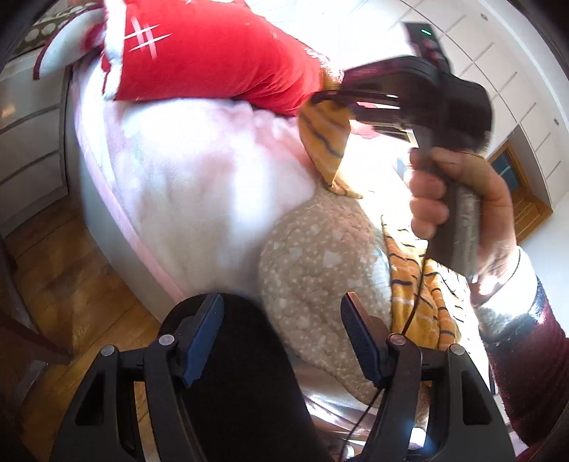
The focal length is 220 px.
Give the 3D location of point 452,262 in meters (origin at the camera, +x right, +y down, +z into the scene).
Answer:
(0.130, 0.019, 0.129)

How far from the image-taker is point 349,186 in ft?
1.010

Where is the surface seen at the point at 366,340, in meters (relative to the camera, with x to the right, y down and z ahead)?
(0.035, 0.043, 0.078)

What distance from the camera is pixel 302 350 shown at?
0.595 feet

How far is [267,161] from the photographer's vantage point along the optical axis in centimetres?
22.1

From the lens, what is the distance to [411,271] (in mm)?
258

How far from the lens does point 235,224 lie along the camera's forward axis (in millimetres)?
184

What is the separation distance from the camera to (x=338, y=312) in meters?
0.185

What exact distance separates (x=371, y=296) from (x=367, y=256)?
0.144 feet

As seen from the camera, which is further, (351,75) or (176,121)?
(176,121)

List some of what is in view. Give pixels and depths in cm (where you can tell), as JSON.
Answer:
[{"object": "white-pink fluffy blanket", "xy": [185, 171], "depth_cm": 19.5}, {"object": "beige dotted cloth", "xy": [320, 270], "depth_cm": 19.0}, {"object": "orange tiger-striped small garment", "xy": [426, 285]}]

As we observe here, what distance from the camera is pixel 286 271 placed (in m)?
0.181

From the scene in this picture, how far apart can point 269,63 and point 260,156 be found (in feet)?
0.488

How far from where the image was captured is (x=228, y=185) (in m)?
0.189

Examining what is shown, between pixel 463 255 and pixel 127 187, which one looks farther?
pixel 127 187

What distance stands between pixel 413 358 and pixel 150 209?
269 millimetres

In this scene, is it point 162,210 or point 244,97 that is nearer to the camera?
point 162,210

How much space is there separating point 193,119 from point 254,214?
0.439ft
